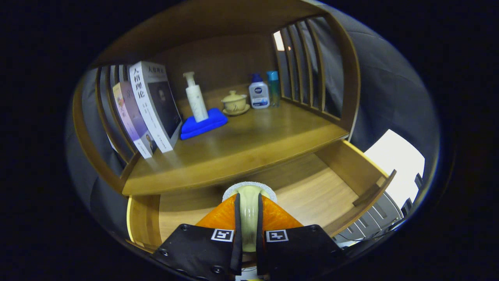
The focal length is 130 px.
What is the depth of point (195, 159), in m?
0.226
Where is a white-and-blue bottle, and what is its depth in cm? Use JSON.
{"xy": [259, 93], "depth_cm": 36.4}
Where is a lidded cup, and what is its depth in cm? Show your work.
Position in the image: (234, 102)
Endpoints: (221, 100), (246, 102)
Size in the image = sqrt((246 - 221)^2 + (102 - 100)^2) = 25 px
True size: about 7.1 cm
Depth = focal length * true size / size in the image = 130 * 7.1 / 25 = 36.9 cm
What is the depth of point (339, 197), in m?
0.207
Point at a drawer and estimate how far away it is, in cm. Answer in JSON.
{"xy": [351, 164], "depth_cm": 21.9}
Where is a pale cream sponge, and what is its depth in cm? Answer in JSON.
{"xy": [249, 195], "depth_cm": 13.7}
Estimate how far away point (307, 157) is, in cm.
32.3
